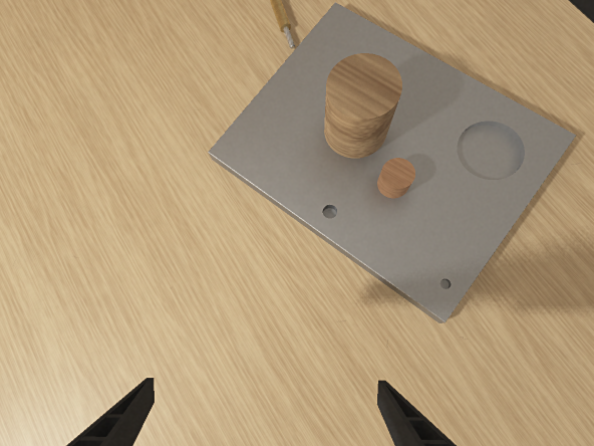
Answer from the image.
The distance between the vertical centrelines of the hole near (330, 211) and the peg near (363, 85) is 0.06 m.
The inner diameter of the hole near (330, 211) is 0.01 m.
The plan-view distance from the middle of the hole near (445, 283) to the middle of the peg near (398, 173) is 0.07 m.
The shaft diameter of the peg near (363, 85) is 0.04 m.
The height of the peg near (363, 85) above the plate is 0.05 m.
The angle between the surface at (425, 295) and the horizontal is 0 degrees.
